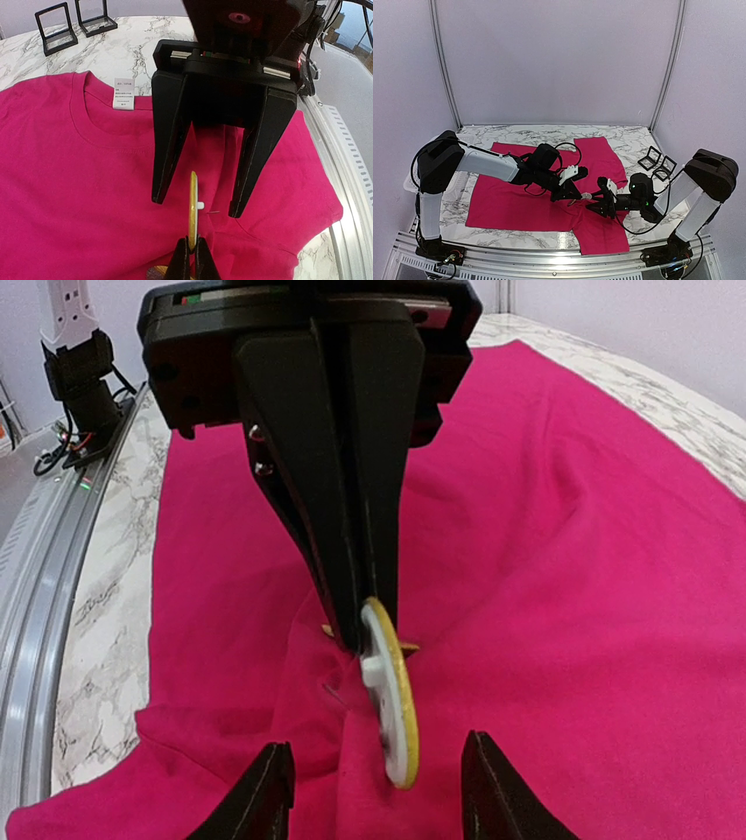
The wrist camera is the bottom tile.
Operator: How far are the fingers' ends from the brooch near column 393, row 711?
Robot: 2.7 cm
